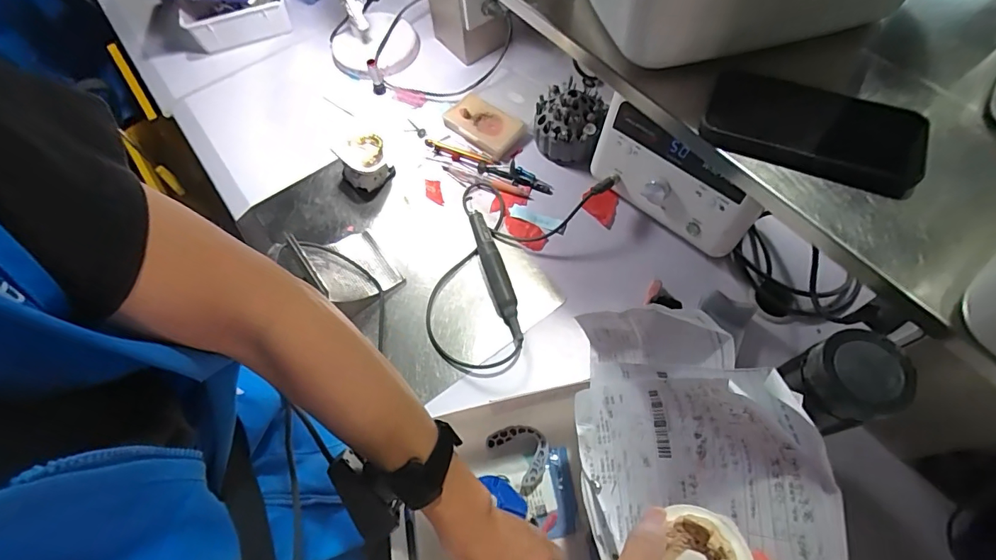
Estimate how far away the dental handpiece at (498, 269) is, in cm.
61.4
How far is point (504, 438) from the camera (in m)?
0.507
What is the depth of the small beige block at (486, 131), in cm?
74.2
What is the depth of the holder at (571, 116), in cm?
69.7
